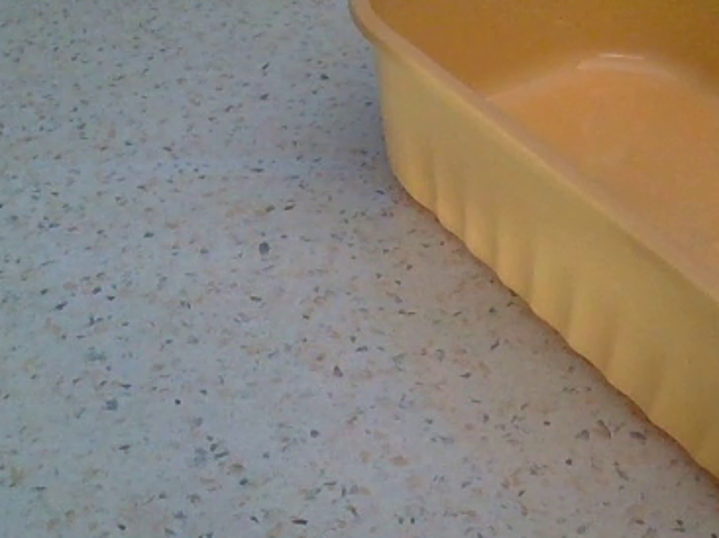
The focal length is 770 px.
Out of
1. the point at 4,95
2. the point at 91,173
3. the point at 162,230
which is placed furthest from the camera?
the point at 4,95

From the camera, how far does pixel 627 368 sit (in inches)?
7.16

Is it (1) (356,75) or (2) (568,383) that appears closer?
(2) (568,383)

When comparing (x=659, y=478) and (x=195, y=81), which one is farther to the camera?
(x=195, y=81)

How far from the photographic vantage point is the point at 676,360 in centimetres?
16.1

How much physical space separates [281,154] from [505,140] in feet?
0.412

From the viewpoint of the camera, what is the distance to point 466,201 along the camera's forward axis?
21.7cm

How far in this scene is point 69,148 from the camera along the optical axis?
295 mm

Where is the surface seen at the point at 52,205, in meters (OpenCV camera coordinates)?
(-0.101, -0.020, 0.272)

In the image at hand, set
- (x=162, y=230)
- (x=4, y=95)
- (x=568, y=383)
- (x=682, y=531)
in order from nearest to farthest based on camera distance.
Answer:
(x=682, y=531), (x=568, y=383), (x=162, y=230), (x=4, y=95)

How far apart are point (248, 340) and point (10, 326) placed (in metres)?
0.069

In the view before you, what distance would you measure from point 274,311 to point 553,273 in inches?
3.31

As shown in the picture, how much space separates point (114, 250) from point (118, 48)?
0.425ft

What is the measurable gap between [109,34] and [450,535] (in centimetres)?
27.6

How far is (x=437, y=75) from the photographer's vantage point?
0.643ft

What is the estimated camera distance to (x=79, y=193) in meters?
0.275

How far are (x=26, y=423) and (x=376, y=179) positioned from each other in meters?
0.135

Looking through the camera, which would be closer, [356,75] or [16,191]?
[16,191]

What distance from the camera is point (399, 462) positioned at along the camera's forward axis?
190mm

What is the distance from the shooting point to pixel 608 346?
184mm

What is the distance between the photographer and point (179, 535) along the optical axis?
0.590ft

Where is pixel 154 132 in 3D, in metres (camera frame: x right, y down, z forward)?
(-0.075, -0.050, 0.300)

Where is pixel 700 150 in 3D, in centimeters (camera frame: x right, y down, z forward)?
(12.6, -4.4, 27.5)
